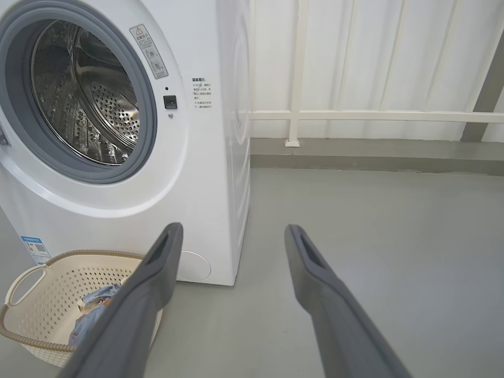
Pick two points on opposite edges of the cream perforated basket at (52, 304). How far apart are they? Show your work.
Real size: about 22.4 cm
Endpoints: (22, 345), (93, 250)
Size in pixels = sqrt((93 - 22)^2 + (345 - 250)^2) = 119 px
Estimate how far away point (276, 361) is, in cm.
47.9
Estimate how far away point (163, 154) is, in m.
0.49
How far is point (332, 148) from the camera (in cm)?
117.1
